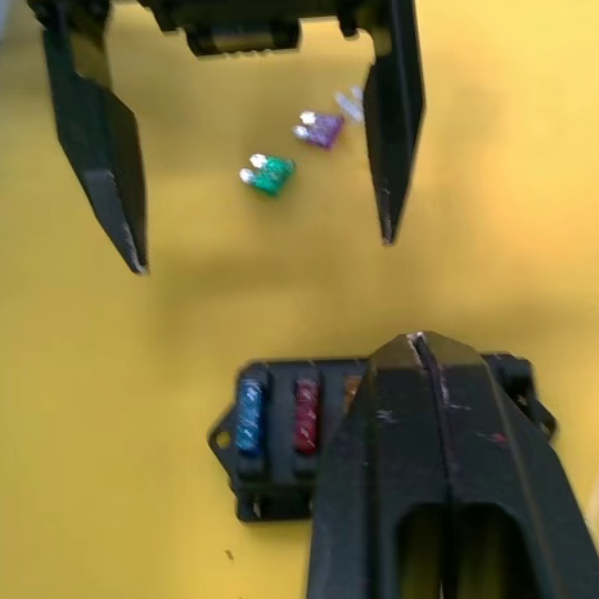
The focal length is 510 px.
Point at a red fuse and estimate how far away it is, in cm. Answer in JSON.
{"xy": [307, 395], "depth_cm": 14.7}
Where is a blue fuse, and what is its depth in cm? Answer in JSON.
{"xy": [250, 397], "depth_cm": 14.5}
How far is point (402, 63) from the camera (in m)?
0.15
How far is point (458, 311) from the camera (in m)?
0.19
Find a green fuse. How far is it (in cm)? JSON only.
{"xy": [270, 174], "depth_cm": 20.6}
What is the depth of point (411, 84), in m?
0.15
